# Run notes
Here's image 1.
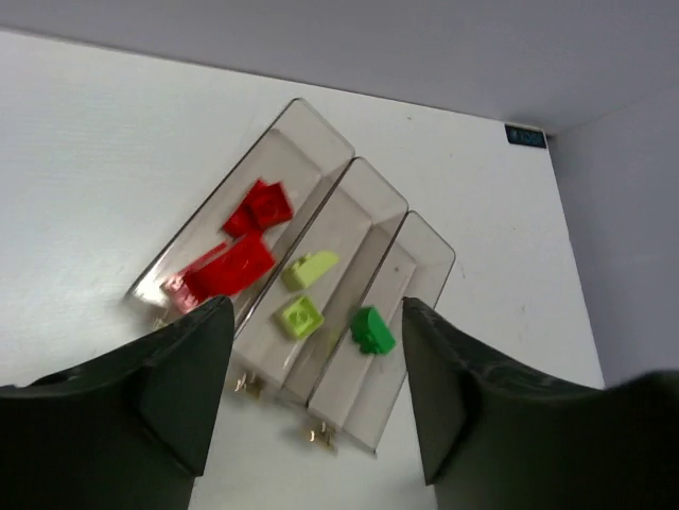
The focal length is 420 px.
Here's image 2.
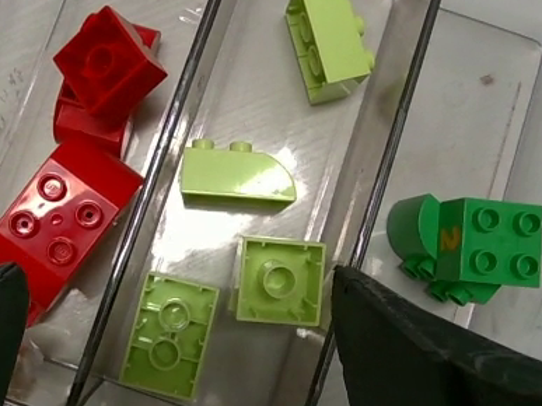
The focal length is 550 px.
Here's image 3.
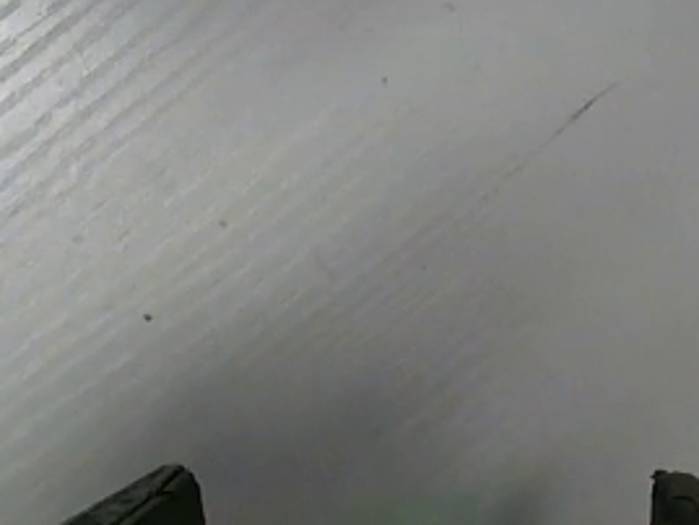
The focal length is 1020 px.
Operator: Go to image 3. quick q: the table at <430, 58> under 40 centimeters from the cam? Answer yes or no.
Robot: Yes.
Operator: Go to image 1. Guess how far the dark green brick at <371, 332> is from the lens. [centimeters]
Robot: As far as I can tell, the dark green brick at <371, 332> is 40.5 centimeters from the camera.
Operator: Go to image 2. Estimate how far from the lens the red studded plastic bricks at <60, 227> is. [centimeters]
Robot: As far as I can tell, the red studded plastic bricks at <60, 227> are 18.6 centimeters from the camera.
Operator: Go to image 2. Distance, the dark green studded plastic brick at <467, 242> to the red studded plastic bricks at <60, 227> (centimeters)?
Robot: The 3D distance between the dark green studded plastic brick at <467, 242> and the red studded plastic bricks at <60, 227> comes to 14.9 centimeters.
